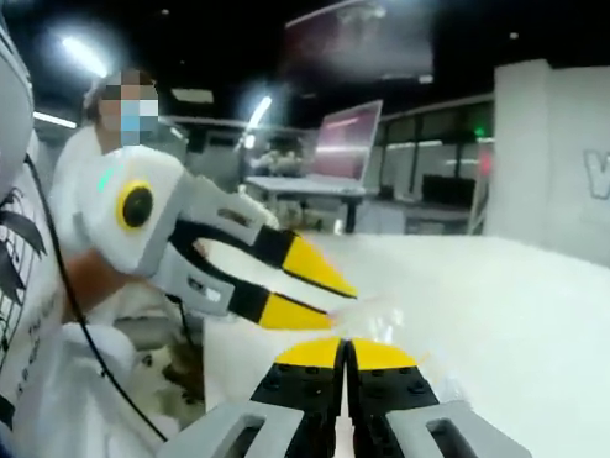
Give me the depth of the spot at (252,72).
=> 3.46 meters
Depth comparison between the spot at (489,83) and the spot at (385,400): which is farther?
=> the spot at (489,83)
I'm checking: the spot at (415,174) further than 7 meters from the camera?
=> no
What's the camera depth reading for the spot at (133,233)?
=> 0.13 meters
The spot at (424,169) farther than the spot at (513,237) by?
=> 1.85 meters
